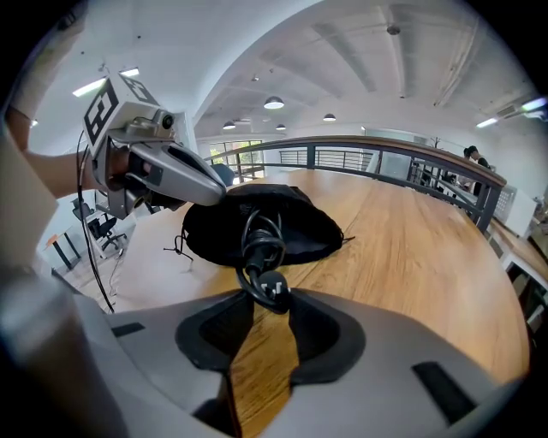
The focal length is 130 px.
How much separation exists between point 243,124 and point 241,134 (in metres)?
0.499

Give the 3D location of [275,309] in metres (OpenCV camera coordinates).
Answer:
(0.001, 0.062, 0.085)

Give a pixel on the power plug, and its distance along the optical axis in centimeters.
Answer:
(272, 292), 9.0 centimeters

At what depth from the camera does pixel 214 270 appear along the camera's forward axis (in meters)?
0.167

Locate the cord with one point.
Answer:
[261,240]

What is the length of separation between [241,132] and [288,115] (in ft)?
8.145

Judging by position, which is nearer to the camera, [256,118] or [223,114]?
[223,114]

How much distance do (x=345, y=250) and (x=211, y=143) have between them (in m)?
6.861

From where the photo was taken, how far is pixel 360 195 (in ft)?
1.243

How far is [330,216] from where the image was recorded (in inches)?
10.80

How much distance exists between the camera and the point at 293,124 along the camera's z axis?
5.708m

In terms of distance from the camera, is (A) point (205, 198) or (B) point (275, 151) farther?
(B) point (275, 151)

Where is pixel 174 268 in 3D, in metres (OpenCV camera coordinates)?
(-0.156, 0.069, 0.169)

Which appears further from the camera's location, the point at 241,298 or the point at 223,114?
the point at 223,114

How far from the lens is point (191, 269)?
0.168 meters

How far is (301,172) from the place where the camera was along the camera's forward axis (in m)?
0.775

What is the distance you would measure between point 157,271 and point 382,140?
41.11 inches

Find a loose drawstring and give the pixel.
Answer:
(175, 249)

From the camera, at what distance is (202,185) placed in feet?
0.366

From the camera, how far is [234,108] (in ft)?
14.286
